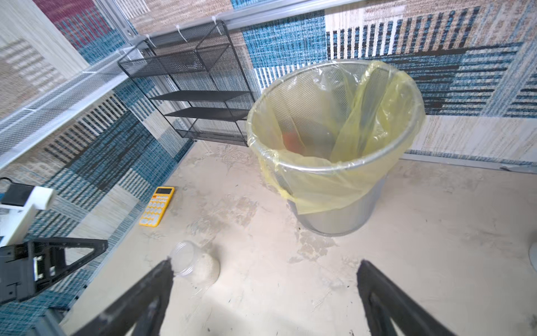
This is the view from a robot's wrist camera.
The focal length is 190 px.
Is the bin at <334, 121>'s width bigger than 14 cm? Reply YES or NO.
YES
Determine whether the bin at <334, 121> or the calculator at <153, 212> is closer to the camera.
the bin
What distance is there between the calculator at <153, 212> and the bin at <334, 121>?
64.7 cm
